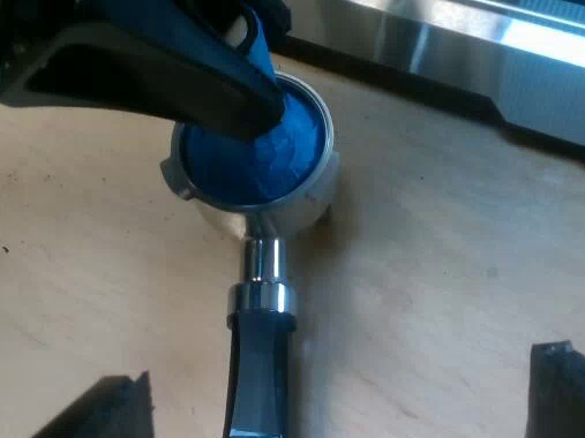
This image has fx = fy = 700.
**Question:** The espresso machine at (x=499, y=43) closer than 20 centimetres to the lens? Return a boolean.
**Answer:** False

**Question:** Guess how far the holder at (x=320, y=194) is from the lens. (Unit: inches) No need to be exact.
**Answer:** 10 inches

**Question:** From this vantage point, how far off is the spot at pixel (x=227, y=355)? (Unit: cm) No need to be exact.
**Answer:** 28 centimetres

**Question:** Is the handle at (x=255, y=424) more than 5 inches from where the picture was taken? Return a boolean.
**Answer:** True

